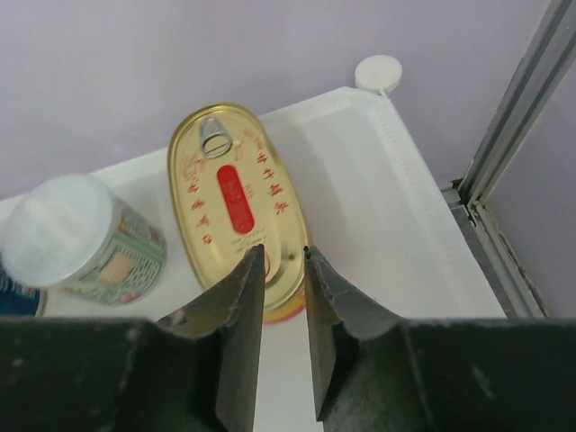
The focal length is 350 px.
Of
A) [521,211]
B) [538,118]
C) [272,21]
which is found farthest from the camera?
[521,211]

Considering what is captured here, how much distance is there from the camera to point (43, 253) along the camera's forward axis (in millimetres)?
186

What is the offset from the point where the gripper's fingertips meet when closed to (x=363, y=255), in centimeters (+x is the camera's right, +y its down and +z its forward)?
(4.8, 0.7, 6.7)

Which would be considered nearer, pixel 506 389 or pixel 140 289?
pixel 506 389

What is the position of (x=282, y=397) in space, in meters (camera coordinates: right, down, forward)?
(-0.003, 0.099, 0.192)

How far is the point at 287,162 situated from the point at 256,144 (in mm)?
39

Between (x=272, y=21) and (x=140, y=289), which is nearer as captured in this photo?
(x=140, y=289)

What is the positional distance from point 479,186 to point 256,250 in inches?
19.31

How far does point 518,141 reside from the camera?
16.96 inches

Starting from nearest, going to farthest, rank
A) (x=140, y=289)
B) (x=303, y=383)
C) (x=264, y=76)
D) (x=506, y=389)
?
1. (x=506, y=389)
2. (x=303, y=383)
3. (x=140, y=289)
4. (x=264, y=76)

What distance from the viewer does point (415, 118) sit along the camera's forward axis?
1.270 feet

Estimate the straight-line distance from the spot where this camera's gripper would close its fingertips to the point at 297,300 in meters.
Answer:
0.051

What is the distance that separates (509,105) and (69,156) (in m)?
0.455

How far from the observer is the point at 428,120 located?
0.397 m

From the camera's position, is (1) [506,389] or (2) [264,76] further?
(2) [264,76]

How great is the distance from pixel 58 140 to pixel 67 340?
0.316m

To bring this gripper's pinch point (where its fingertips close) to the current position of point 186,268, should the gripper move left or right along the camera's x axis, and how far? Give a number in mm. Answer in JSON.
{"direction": "left", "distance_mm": 68}

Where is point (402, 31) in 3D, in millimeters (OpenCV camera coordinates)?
(95, -153, 287)

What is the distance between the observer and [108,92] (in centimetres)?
26.6

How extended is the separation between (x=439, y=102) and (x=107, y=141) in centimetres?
33.1

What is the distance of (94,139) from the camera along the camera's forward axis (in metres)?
0.295

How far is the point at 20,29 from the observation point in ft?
0.703

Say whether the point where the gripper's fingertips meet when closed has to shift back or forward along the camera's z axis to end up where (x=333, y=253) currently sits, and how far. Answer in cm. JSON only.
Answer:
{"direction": "forward", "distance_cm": 7.2}

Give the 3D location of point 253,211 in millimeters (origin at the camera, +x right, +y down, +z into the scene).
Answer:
(-20, -4, 205)

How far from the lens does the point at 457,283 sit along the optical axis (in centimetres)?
19.8

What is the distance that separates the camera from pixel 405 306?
0.654 feet

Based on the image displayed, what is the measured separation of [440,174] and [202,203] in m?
0.421
